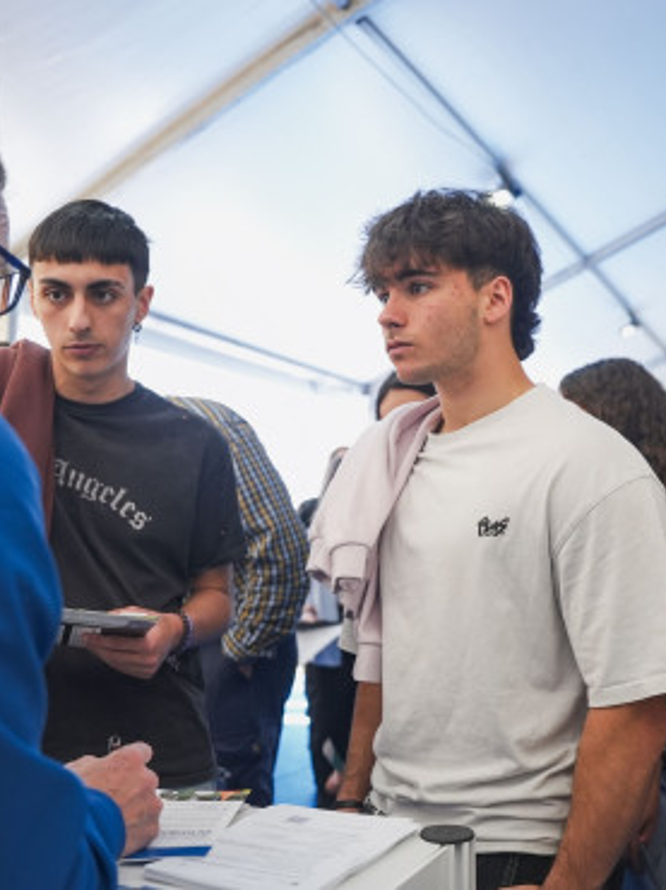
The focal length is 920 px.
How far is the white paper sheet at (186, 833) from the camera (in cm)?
107.6
